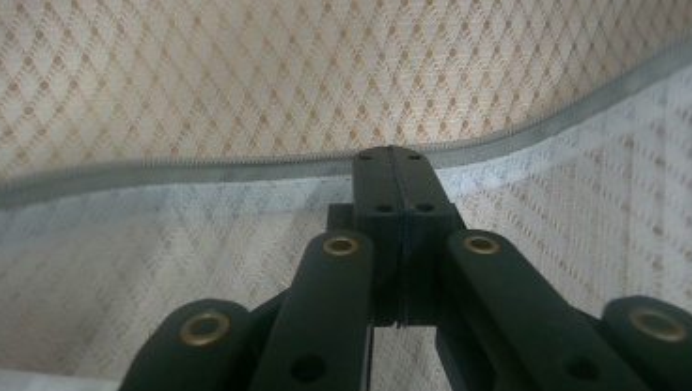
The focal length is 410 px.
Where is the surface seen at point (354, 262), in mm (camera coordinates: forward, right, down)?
(70, 1, 11)

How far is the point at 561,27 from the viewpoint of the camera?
145 mm

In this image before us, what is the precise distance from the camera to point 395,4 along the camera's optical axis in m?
0.141

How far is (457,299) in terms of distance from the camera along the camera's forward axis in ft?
0.227

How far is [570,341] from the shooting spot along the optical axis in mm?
50

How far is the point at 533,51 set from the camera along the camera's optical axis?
14.4cm

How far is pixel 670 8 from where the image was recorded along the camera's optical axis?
0.152 meters

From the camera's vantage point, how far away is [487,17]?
0.143 meters

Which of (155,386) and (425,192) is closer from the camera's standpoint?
(155,386)

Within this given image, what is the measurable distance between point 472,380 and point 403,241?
27mm

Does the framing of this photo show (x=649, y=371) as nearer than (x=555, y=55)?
Yes

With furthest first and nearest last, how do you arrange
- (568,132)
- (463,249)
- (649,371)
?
(568,132) → (463,249) → (649,371)

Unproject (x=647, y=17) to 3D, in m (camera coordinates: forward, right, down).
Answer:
(0.150, 0.115, -0.068)

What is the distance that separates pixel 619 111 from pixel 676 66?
0.030m

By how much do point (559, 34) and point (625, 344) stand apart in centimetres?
12.9

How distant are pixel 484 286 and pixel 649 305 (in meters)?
0.024

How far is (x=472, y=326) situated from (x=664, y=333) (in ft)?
0.083

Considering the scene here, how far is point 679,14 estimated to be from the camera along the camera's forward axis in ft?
0.500

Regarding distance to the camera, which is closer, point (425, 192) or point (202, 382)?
point (202, 382)

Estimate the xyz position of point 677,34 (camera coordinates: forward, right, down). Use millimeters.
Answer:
(151, 127, -62)

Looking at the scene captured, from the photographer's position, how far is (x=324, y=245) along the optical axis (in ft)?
0.252

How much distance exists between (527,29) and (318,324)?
136mm

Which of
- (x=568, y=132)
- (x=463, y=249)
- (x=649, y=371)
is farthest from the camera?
(x=568, y=132)
